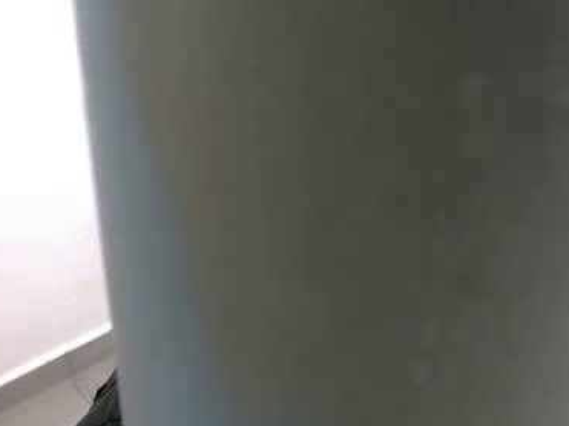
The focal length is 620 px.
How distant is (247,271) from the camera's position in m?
0.053

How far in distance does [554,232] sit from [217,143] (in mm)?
28

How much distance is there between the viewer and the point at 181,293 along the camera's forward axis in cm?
5.5

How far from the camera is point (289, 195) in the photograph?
5.1 cm

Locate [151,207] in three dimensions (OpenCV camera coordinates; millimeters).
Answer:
(-12, 0, 55)

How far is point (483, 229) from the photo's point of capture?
0.050 meters

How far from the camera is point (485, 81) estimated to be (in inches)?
1.86

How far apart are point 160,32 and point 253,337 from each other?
2.7cm

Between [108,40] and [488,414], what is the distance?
0.046m

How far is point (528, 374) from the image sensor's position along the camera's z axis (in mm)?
53

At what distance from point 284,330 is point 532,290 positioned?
0.067ft

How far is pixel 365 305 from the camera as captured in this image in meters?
0.051

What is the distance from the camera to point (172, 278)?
5.5 centimetres

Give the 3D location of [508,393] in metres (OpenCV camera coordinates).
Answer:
(0.019, 0.015, 0.053)

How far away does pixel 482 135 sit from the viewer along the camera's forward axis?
0.048 meters

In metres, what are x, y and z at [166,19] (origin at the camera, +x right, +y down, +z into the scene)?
(-0.010, -0.016, 0.051)
